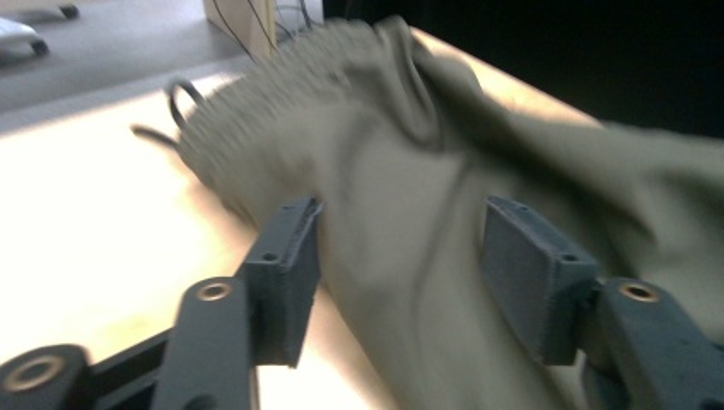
[request] distance camera the cloth @ x=410, y=154
Tell me briefly.
[reply] The cloth @ x=410, y=154 sits about 8.2 in away.
[request] distance camera the spot at pixel x=258, y=306
Tell me briefly.
[reply] The spot at pixel x=258, y=306 sits about 2.8 in away.
[request] distance camera the spot at pixel x=547, y=146
Tell me briefly.
[reply] The spot at pixel x=547, y=146 sits about 7.1 in away.
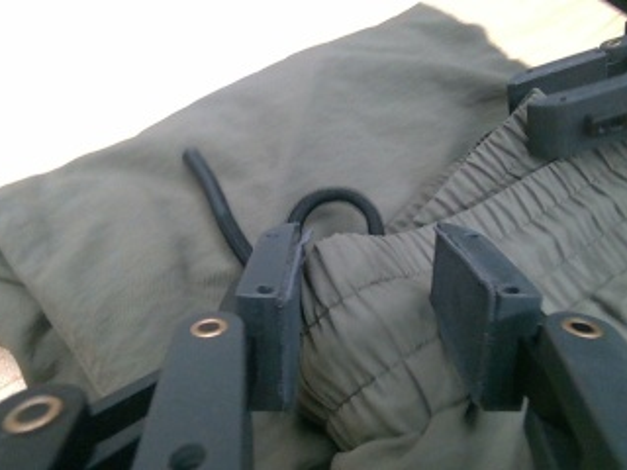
[request] distance camera the spot at pixel x=394, y=433
Tell me briefly.
[reply] The spot at pixel x=394, y=433 sits about 3.7 in away.
[request] distance camera the black drawcord @ x=220, y=210
Tell me briefly.
[reply] The black drawcord @ x=220, y=210 sits about 5.8 in away.
[request] distance camera the spot at pixel x=447, y=298
Tell me briefly.
[reply] The spot at pixel x=447, y=298 sits about 3.7 in away.
